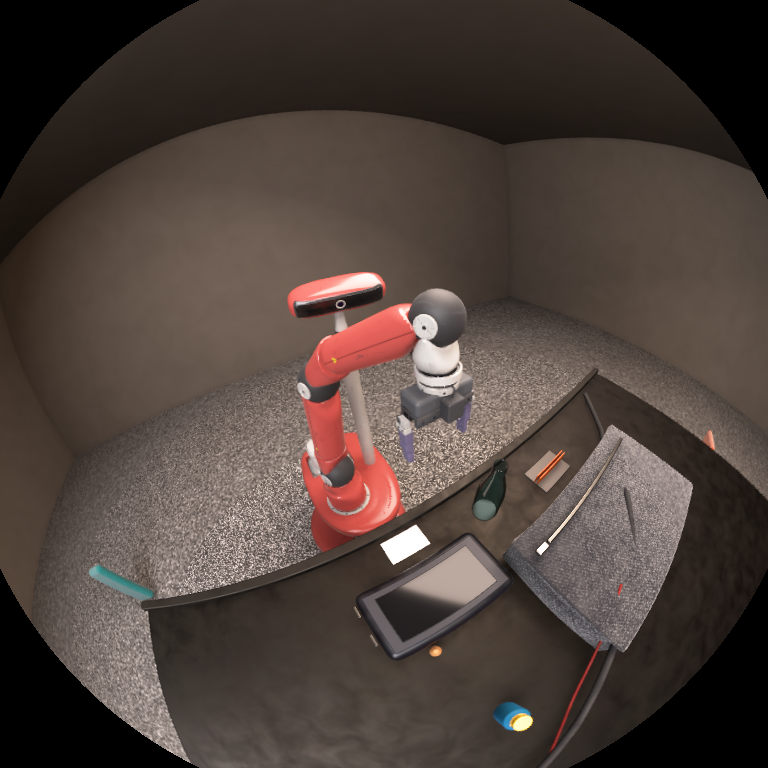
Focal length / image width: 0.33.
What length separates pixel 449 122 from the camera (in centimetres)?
214.8

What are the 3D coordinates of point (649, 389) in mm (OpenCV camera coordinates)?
(2810, 58, 1671)

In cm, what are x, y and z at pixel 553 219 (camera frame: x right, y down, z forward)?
(269.2, -261.3, 285.7)

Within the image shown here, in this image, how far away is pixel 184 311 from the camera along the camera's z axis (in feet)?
6.800

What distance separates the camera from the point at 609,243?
2233 millimetres

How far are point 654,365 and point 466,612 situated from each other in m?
3.812

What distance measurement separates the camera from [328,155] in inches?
78.70

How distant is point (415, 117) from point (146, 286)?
3.815 metres

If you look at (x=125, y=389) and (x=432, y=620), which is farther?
(x=125, y=389)

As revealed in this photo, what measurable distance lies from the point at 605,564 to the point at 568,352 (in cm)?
291.3

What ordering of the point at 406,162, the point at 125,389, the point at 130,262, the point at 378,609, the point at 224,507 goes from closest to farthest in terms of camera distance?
the point at 378,609, the point at 224,507, the point at 130,262, the point at 125,389, the point at 406,162

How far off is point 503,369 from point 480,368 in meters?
0.232

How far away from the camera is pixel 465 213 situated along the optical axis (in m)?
3.142

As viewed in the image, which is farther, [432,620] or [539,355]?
[539,355]

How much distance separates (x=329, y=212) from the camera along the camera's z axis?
2.368 m

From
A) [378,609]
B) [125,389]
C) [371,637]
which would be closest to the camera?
[371,637]

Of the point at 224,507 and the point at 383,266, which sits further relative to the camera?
the point at 383,266

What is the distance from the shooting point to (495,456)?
23.07 inches

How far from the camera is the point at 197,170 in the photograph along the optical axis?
1431mm

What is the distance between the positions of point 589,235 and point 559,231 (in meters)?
0.535

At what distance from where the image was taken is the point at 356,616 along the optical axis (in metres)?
0.326

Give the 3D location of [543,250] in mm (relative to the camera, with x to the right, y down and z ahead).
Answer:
(2665, -2231, 3308)

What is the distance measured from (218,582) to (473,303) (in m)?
4.651
